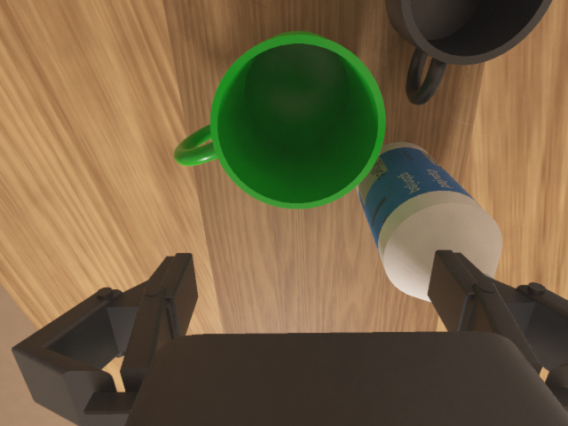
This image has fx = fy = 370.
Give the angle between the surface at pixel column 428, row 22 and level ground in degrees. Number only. 0
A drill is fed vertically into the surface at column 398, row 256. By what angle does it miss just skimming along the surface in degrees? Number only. 33
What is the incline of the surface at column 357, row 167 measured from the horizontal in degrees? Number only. 90
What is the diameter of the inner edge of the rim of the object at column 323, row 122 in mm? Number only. 83
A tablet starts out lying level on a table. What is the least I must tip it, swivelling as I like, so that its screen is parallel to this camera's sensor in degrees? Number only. 28
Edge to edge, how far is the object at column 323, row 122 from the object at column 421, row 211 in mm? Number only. 34
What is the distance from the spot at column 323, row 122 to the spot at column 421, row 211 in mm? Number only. 123
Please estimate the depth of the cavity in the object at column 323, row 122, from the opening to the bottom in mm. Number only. 107
